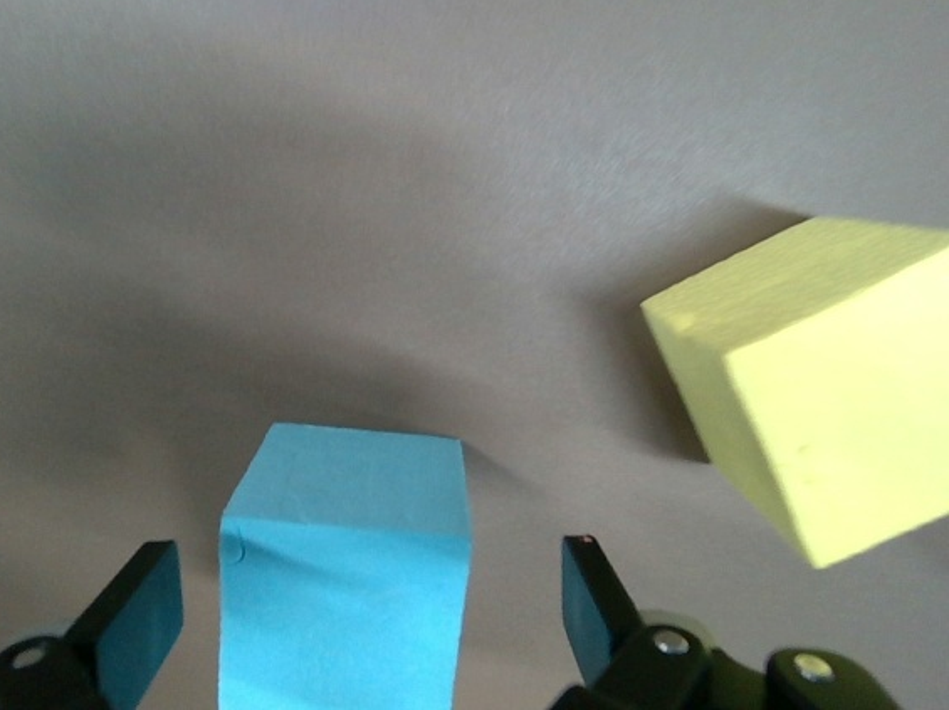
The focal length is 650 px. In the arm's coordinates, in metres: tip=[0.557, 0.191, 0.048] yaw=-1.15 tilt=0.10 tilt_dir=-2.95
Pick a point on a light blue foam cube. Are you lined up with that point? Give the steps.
Light blue foam cube: pixel (346, 568)
Going straight down, the gripper lands at: (372, 546)
Offset right in the picture: about -0.006 m
Offset up in the picture: about -0.001 m
Picture right, in the arm's axes = (cos(yaw), sin(yaw)) = (cos(-1.15), sin(-1.15)) = (0.408, -0.913)
Picture up, in the arm's axes = (-sin(yaw), cos(yaw)) = (0.913, 0.408)
Move = offset right * picture right + offset up * picture up = -0.006 * (0.408, -0.913) + (-0.001) * (0.913, 0.408) = (-0.003, 0.005) m
Target = tip + move = (0.557, 0.191) + (-0.003, 0.005) = (0.554, 0.196) m
Length of the move = sqrt((-0.003)^2 + 0.005^2) = 0.006 m
Lined up (within 0.02 m)? 0.006 < 0.02, so yes
